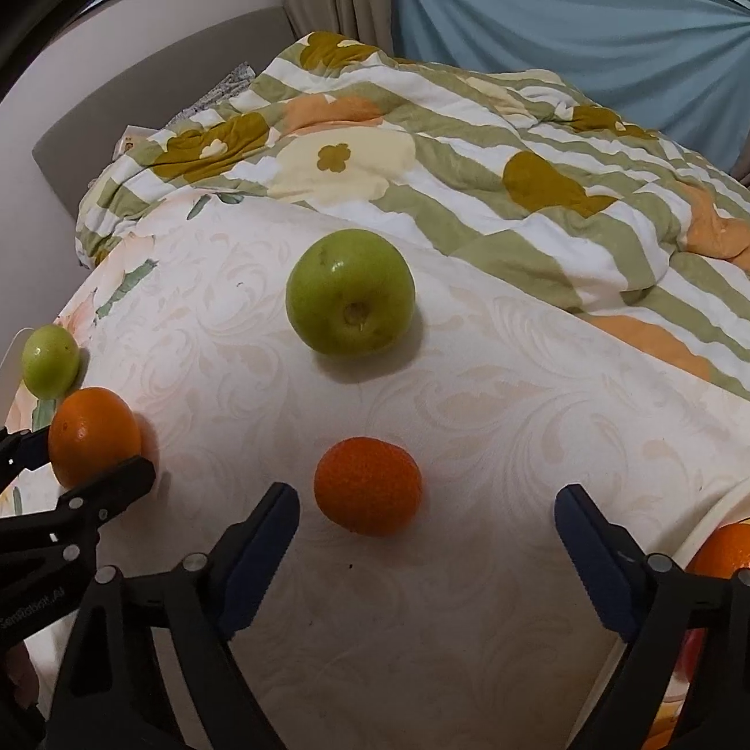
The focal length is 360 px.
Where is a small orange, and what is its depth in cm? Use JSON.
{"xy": [367, 483], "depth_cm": 10.2}
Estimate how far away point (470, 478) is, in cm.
13.1
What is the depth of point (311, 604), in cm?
11.3
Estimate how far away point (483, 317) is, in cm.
16.1
